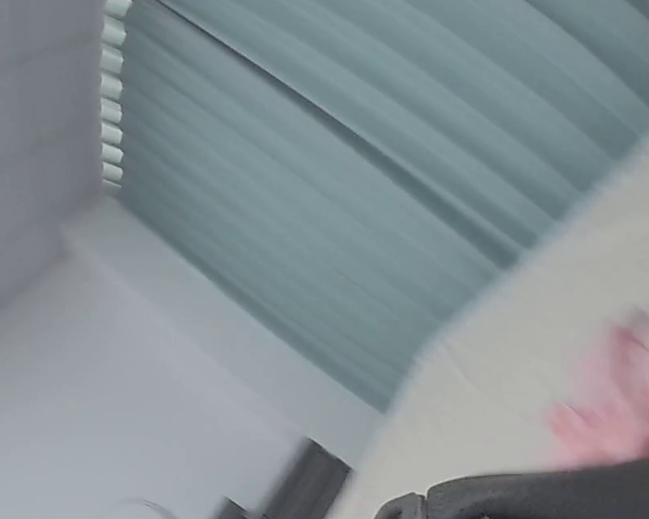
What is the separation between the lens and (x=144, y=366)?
3.004 m

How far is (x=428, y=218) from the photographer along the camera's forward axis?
6.104ft

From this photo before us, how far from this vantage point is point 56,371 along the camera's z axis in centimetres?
279.2

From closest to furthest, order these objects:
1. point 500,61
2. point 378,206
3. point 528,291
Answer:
point 528,291, point 500,61, point 378,206

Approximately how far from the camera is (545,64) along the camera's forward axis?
124.2 centimetres

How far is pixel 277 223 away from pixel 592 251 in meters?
1.852

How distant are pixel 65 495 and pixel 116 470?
385 mm

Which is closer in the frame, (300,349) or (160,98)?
(160,98)

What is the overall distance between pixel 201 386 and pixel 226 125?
72.67 inches

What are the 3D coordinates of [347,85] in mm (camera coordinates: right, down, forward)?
(80, -735, 1720)

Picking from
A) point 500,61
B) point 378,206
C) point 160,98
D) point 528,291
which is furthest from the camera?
point 160,98

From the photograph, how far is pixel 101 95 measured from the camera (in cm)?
263.3

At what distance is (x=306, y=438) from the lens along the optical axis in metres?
2.763

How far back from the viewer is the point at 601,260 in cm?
76.5

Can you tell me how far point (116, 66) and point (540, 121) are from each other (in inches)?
98.30

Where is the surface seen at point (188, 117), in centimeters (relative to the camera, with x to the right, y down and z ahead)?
(-80.0, -80.5, 237.4)

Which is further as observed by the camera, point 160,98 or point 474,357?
point 160,98

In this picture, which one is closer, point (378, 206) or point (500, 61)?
point (500, 61)

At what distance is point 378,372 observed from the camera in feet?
9.112

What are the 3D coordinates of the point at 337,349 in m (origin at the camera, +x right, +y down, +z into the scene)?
(0.078, 0.617, 2.872)

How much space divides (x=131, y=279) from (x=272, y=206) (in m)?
1.359

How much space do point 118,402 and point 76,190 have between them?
154.5 centimetres

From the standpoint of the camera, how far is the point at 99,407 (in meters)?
2.742
